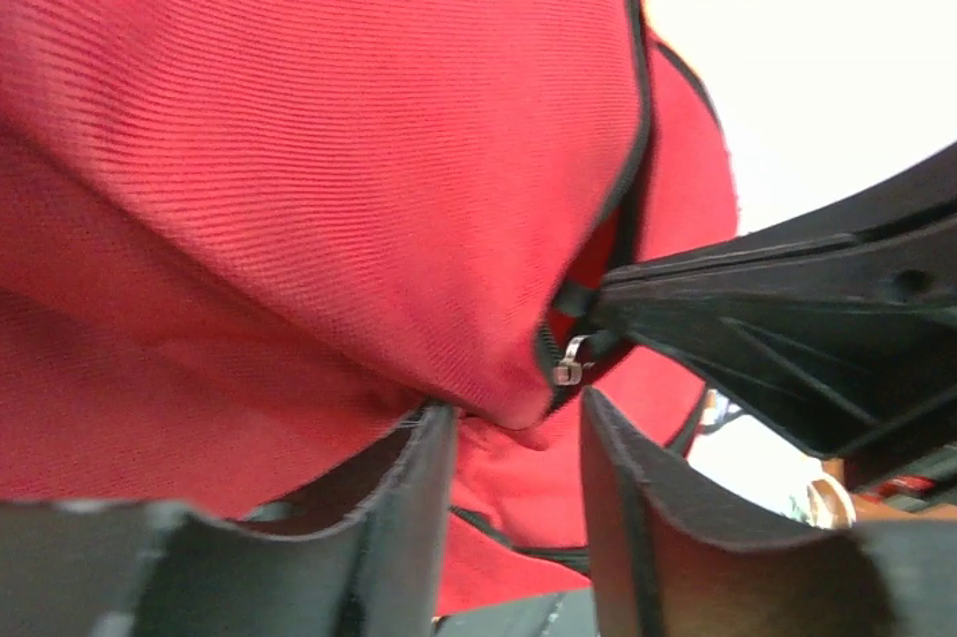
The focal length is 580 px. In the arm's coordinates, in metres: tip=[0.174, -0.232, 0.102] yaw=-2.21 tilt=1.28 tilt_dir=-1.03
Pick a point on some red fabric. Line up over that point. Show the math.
Red fabric: at (274, 189)
Going straight down, the gripper lands at: (481, 398)
Gap right in the picture ≈ -0.063 m
Gap up in the picture ≈ 0.036 m
Picture right, in the arm's axes = (cos(yaw), sin(yaw)) = (cos(-2.21), sin(-2.21)) = (-0.597, -0.803)
Picture up, in the arm's axes = (-sin(yaw), cos(yaw)) = (0.803, -0.597)
Move = gap right · picture right + gap up · picture up = -0.063 · (-0.597, -0.803) + 0.036 · (0.803, -0.597) = (0.067, 0.029) m
Goal = tip + move = (0.174, -0.232) + (0.067, 0.029) = (0.241, -0.203) m
Distance to move = √(0.067² + 0.029²) = 0.073 m
Lined up before moving (within 0.02 m)? 0.073 ≥ 0.02, so no
